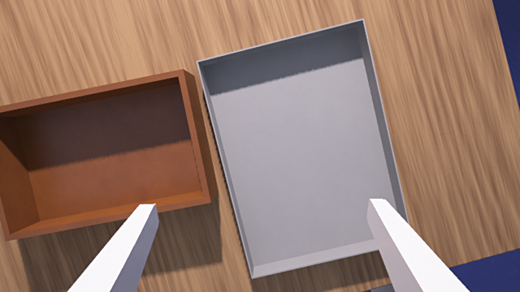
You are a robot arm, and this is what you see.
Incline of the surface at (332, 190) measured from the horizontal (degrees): 0
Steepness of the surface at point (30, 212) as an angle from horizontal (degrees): 90
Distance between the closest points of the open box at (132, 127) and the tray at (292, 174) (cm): 1.1
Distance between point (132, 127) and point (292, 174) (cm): 20.4
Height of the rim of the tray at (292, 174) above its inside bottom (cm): 3.0
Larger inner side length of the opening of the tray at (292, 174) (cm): 25.9
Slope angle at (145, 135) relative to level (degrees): 0
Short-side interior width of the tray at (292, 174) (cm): 19.0
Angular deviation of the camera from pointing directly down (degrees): 4
